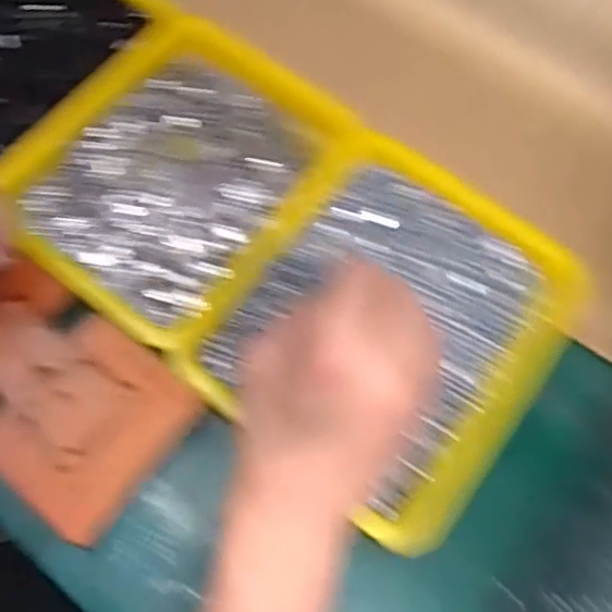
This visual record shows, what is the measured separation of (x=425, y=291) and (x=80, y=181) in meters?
0.24

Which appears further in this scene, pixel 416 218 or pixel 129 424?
pixel 416 218

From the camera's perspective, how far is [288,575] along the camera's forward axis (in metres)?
0.30

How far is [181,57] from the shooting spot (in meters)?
0.45

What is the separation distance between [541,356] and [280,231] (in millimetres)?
180

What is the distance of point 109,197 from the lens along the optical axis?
1.381 ft

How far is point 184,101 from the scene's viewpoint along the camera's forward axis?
452mm

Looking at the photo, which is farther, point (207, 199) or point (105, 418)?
point (207, 199)

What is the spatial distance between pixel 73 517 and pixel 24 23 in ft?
1.19

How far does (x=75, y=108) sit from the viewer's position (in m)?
0.42

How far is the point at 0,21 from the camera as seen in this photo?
44.8 cm

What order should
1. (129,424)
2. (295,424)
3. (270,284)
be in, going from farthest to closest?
1. (270,284)
2. (129,424)
3. (295,424)

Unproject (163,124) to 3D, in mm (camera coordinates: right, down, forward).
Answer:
(-104, -134, 444)

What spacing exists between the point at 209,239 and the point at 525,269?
0.682 ft

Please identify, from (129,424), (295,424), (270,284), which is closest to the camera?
(295,424)

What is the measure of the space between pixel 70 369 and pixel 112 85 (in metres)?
0.21

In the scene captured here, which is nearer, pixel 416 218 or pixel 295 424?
pixel 295 424

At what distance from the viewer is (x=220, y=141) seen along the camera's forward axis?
0.45 meters

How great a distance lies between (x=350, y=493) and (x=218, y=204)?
21.9 centimetres

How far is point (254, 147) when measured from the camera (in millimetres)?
446

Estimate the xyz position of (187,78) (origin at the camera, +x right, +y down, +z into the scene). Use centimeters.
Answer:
(-8.9, -17.2, 45.4)

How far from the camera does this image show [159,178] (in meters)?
0.43

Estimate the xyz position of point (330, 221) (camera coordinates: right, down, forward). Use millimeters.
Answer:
(16, -58, 426)
